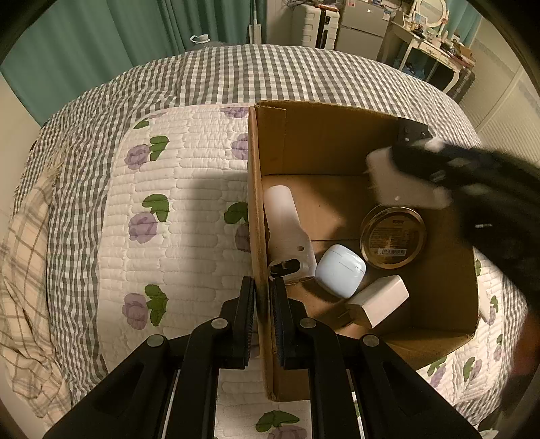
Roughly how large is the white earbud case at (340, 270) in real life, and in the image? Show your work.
Actual size ≈ 4.3 cm
Opposite edges: (328, 292), (352, 251)
Size in pixels = √((352 - 328)² + (292 - 251)²) = 48 px
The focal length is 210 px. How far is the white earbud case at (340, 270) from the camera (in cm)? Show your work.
Depth = focal length · actual size / size in pixels = 210 · 4.3 / 48 = 18.8 cm
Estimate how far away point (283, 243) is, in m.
0.170
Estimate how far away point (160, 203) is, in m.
0.222
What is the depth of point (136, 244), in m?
0.209
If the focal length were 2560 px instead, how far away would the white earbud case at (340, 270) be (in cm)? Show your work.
Depth = focal length · actual size / size in pixels = 2560 · 4.3 / 48 = 229.3 cm
